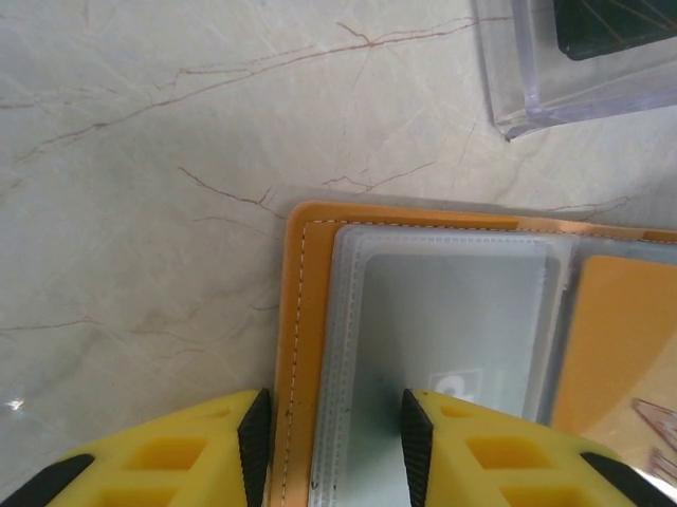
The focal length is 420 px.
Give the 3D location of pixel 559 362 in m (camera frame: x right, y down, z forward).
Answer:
(0.061, 0.029, 0.111)

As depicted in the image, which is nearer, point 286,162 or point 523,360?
point 286,162

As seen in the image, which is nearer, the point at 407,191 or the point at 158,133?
the point at 158,133

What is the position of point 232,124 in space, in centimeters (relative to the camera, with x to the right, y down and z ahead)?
(-1.9, -2.5, 7.9)

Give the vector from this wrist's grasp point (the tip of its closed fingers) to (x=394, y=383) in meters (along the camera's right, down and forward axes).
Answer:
(0.013, -0.007, -0.001)

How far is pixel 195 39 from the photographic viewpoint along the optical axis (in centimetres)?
7.3

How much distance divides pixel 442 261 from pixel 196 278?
52mm

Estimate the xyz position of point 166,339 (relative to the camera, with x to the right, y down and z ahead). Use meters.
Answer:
(-0.033, 0.017, 0.083)

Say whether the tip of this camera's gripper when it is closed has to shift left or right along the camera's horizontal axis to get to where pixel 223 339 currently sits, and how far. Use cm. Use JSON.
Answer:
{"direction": "left", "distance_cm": 2.4}

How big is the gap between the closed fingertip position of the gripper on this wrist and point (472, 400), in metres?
0.04

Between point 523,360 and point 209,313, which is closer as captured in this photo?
point 209,313

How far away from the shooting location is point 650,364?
98 millimetres

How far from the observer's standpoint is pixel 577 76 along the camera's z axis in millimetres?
104

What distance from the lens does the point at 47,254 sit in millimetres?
72

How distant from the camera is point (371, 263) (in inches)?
3.28

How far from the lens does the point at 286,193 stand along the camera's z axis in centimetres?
8.5

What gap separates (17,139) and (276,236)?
0.05 meters

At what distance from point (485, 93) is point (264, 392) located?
8.4 centimetres

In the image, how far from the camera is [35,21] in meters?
0.07

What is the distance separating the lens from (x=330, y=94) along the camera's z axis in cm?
8.4

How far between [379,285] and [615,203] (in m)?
0.08

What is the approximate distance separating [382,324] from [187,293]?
4.0 cm

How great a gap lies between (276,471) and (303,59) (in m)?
0.09

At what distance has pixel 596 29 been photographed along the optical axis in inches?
3.45

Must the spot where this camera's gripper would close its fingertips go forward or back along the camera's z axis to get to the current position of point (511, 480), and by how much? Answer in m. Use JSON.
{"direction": "back", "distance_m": 0.037}
